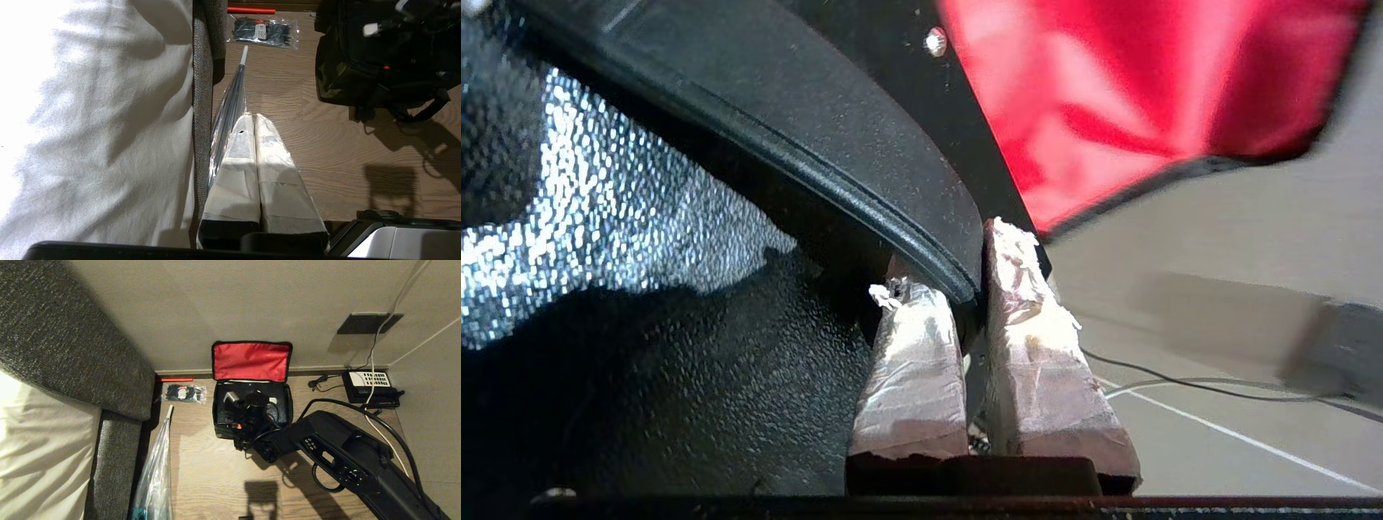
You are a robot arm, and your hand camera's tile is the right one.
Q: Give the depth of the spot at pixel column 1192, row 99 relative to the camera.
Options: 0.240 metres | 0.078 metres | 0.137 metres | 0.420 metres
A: 0.240 metres
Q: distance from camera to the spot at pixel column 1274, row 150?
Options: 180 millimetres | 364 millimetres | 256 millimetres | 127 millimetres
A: 256 millimetres
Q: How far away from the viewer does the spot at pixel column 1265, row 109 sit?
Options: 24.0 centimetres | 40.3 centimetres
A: 24.0 centimetres
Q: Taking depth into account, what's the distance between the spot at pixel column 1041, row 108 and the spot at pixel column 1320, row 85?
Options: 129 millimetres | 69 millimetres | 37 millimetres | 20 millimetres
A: 129 millimetres
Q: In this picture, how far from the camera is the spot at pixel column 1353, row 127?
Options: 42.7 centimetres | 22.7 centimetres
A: 22.7 centimetres
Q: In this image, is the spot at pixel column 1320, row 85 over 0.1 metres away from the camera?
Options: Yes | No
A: Yes
